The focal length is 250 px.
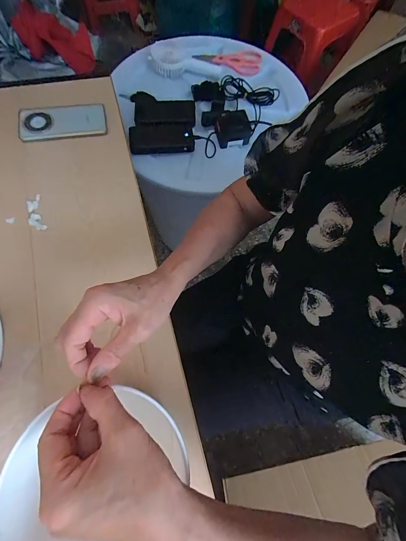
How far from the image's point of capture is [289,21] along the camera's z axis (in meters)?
1.249

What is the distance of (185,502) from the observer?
0.179 m

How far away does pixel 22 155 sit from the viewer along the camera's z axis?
1.590ft

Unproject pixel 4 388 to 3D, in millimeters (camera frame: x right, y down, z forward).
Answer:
(-271, 161, 347)

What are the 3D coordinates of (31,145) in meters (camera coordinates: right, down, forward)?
(-0.334, -0.244, 0.496)

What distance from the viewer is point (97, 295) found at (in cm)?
23.3

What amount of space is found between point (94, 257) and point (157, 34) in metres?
2.556

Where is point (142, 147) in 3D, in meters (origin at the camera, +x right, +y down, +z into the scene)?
(-0.148, -0.300, 0.621)

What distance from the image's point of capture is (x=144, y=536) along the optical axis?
6.48 inches

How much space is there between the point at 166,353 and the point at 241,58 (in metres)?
0.878

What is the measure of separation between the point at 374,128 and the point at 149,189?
0.457 m

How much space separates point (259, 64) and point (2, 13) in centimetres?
85.5

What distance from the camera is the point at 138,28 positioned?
184.5 centimetres

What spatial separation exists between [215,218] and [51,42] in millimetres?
1006

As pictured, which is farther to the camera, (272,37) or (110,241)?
(272,37)

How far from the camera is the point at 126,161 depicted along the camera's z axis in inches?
20.81

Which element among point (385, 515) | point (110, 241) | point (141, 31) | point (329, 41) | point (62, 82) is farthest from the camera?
point (141, 31)

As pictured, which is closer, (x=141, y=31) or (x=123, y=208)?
(x=123, y=208)

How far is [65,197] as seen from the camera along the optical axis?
1.557 feet

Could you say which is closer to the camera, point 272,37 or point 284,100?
point 284,100

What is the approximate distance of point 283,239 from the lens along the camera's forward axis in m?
0.321

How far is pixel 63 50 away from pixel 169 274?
1.097 m

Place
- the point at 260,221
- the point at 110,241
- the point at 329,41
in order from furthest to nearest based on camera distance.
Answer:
the point at 329,41 → the point at 110,241 → the point at 260,221
